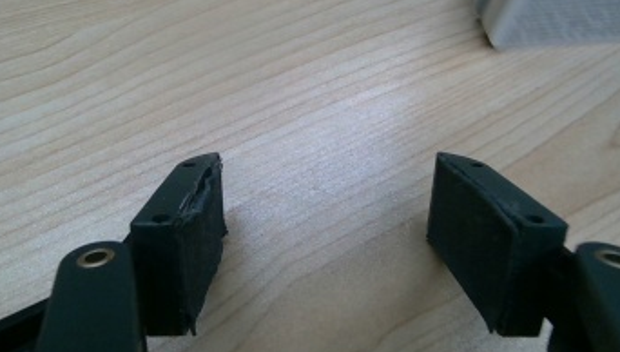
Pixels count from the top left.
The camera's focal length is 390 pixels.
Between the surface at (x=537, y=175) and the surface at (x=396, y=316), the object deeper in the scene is the surface at (x=537, y=175).
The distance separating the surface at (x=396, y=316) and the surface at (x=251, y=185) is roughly 5 centimetres.
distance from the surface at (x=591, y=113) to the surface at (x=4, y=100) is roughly 20 centimetres
